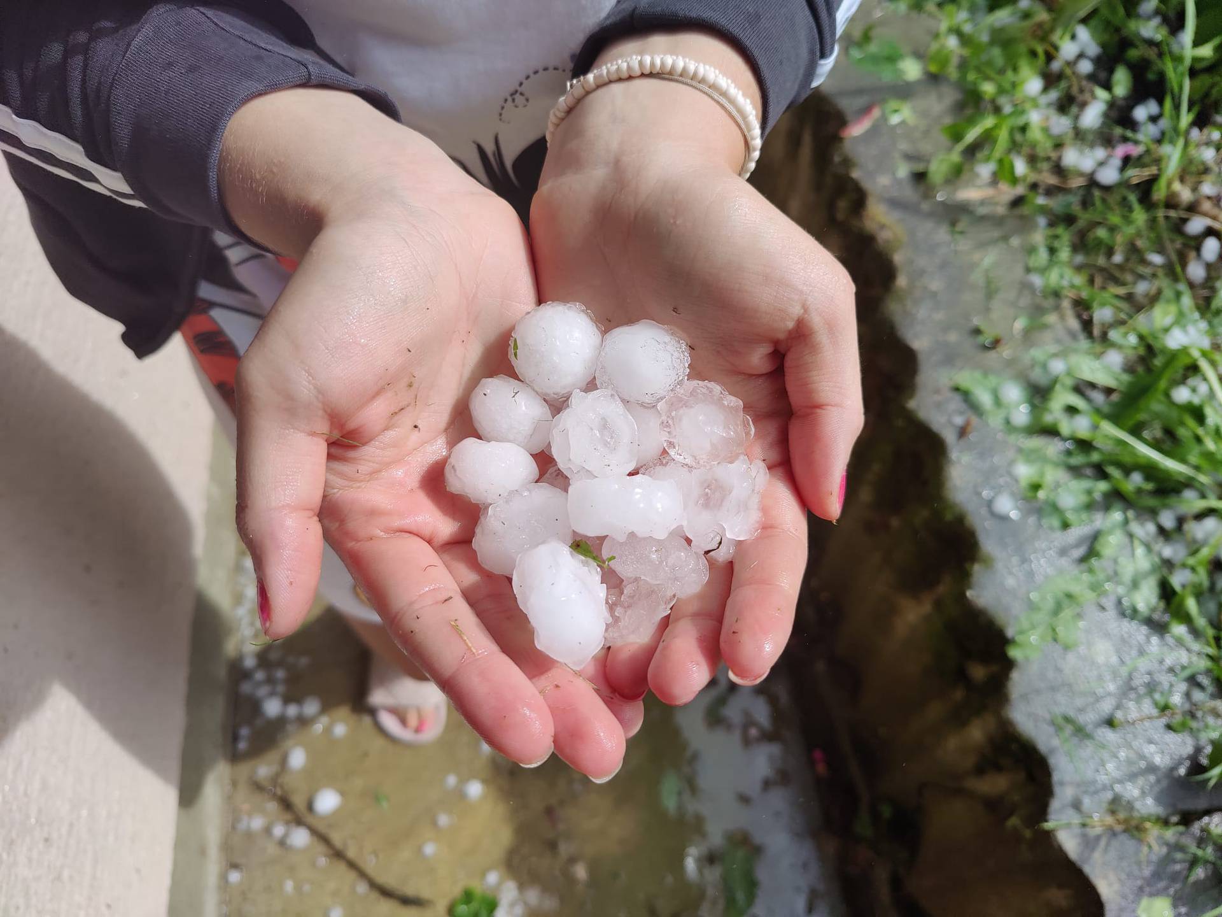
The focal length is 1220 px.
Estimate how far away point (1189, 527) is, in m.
0.442
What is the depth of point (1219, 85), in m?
0.520
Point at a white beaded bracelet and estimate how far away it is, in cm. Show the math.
Pixel: (676, 74)
Edges: (568, 81), (754, 107)
Span in the image = √((754 - 568)² + (107 - 81)²) = 188 px
Real span ≈ 5.8 cm
Distance = focal length × real span / span in the image = 1220 × 5.8 / 188 = 37.6 cm
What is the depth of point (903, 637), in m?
0.482
